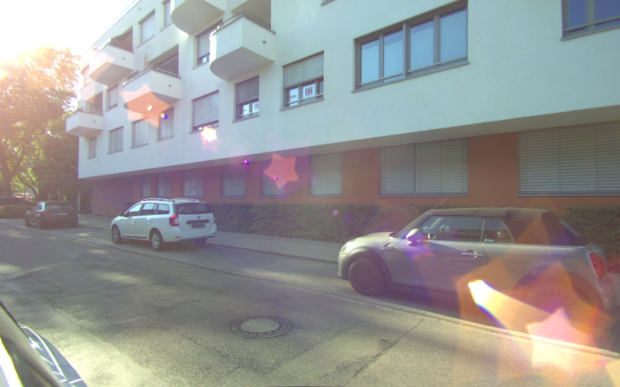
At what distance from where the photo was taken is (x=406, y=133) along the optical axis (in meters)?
9.32

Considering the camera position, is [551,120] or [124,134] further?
[124,134]

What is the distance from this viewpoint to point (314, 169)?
12322 millimetres

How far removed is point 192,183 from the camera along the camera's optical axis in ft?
59.5

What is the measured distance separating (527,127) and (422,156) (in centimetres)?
263

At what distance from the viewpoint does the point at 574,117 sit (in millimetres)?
7283

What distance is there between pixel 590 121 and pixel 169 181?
19078 millimetres

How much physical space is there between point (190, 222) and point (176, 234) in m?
0.53

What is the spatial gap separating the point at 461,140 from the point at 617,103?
10.5ft

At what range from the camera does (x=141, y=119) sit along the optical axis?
18.9m

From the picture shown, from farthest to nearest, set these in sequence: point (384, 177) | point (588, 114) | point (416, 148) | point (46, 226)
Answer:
point (46, 226) > point (384, 177) > point (416, 148) > point (588, 114)

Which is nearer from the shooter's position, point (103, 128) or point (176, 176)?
point (176, 176)

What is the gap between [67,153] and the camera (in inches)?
1171

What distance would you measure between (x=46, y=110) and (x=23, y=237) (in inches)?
1422

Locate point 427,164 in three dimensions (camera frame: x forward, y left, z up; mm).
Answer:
(9547, -3612, 805)

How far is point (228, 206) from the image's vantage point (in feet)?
46.9

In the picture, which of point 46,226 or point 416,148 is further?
point 46,226

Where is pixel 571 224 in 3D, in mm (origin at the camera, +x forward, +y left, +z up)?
(3860, -3184, -380)

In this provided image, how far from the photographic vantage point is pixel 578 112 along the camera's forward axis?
6.91 metres

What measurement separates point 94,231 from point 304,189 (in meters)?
9.13

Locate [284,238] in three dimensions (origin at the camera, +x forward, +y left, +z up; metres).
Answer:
(10.36, 0.65, -1.43)

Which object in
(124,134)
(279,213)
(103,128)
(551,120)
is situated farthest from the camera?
(103,128)

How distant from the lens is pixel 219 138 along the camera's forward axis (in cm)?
1366
